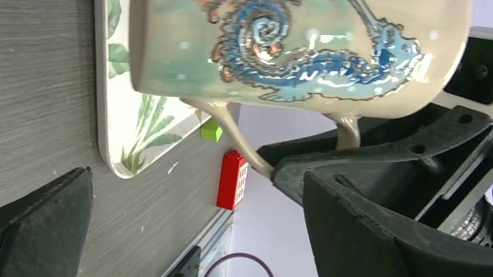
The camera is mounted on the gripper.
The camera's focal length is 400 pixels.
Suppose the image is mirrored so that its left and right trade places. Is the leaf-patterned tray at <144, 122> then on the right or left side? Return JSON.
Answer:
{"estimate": "right"}
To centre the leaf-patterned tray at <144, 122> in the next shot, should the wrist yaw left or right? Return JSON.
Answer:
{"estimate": "left"}
